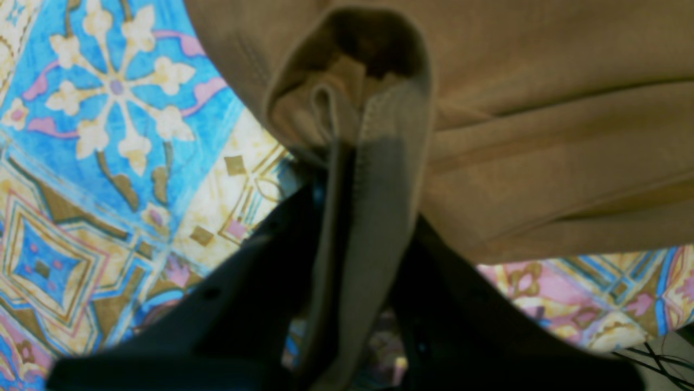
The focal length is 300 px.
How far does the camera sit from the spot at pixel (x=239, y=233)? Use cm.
The distance between the lens and the spot at pixel (x=239, y=233) is 14.5 cm.

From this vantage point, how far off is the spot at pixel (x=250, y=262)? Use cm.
The estimated depth of the spot at pixel (x=250, y=262) from the camera is 7.1 cm.

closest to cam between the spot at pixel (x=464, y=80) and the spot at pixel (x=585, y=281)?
Measured from the camera, the closer of the spot at pixel (x=464, y=80) and the spot at pixel (x=585, y=281) is the spot at pixel (x=464, y=80).

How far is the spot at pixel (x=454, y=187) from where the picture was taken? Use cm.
The spot at pixel (x=454, y=187) lies at roughly 12.2 cm from the camera.

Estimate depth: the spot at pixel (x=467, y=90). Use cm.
The spot at pixel (x=467, y=90) sits 11.0 cm from the camera.

